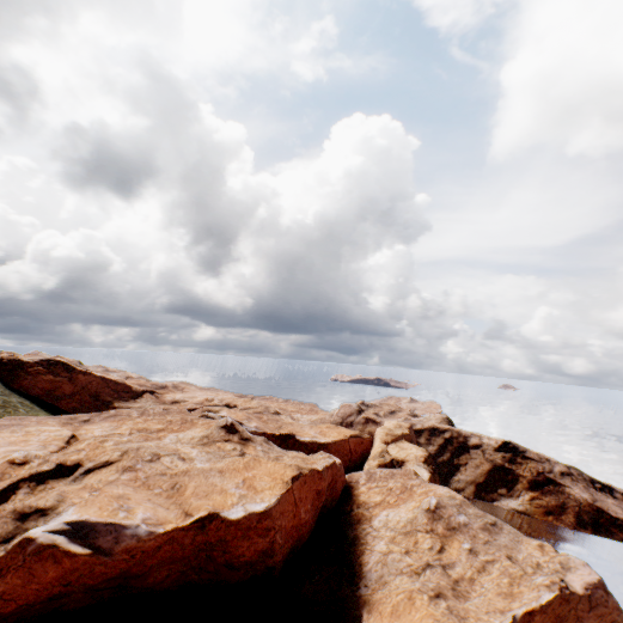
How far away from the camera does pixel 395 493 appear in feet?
154

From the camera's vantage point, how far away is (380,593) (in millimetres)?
31504

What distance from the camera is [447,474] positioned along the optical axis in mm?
69747

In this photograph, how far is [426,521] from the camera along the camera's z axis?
39.6 meters

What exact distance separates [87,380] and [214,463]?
38035mm

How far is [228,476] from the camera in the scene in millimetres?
34685

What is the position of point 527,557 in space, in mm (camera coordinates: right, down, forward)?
(18687, 21519, 34774)

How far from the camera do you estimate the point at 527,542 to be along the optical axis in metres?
36.9

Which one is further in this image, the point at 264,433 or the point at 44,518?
the point at 264,433

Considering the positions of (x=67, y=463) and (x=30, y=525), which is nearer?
(x=30, y=525)

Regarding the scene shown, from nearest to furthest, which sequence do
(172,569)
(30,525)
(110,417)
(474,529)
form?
(30,525) < (172,569) < (474,529) < (110,417)

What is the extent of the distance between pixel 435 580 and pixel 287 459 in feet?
65.9

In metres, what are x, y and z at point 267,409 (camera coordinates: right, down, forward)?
(-8.76, 19.05, 73.53)

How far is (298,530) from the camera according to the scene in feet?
117

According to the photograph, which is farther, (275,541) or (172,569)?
(275,541)

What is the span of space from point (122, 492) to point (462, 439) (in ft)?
199

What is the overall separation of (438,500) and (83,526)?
33.0 meters

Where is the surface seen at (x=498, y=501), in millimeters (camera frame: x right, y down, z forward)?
(29933, 30931, 64274)

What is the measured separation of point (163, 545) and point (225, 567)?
6943 mm

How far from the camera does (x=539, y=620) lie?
27970 millimetres

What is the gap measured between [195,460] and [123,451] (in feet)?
22.7

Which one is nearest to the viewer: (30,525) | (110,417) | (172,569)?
(30,525)

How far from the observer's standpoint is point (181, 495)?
31.5 meters
